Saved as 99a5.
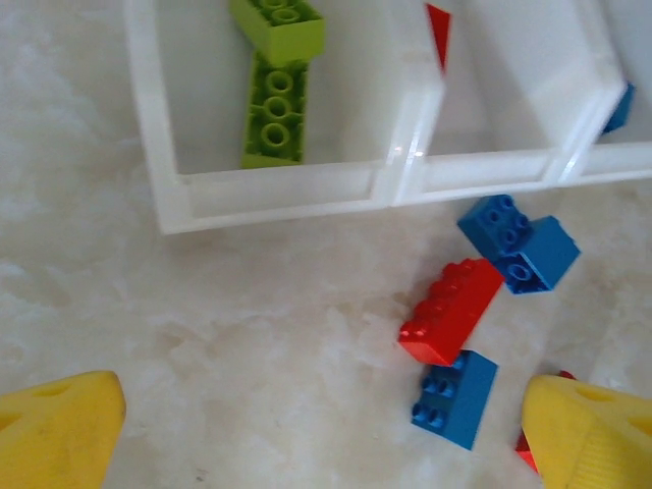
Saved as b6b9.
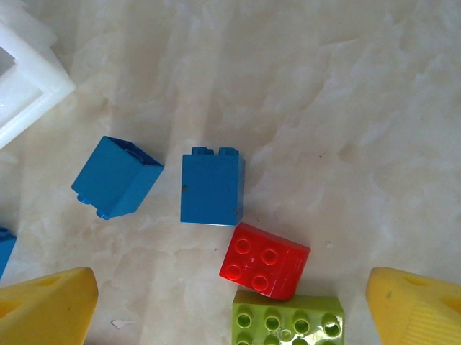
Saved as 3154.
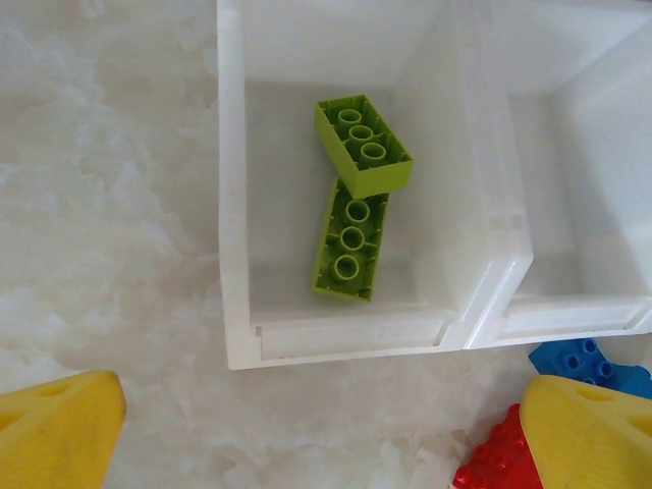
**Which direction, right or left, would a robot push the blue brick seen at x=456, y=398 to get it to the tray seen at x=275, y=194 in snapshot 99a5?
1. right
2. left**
2

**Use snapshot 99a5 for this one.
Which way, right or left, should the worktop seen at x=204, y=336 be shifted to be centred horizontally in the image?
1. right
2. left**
1

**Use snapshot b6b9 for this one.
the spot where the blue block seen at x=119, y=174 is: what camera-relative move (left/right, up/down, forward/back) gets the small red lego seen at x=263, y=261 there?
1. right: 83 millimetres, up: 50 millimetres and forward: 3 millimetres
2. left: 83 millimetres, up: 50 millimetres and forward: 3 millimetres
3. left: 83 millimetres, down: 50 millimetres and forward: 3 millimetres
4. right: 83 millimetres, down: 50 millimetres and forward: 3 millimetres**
2

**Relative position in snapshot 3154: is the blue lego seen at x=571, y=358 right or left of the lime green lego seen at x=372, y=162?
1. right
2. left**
1

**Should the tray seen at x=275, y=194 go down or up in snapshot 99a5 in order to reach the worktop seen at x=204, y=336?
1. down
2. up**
1

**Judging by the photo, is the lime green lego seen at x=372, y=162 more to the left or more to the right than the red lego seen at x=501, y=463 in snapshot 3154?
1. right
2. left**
2

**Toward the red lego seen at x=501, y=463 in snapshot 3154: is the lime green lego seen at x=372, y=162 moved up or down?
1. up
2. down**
2

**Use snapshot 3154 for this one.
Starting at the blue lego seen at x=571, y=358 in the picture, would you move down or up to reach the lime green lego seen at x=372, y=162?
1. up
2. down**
1

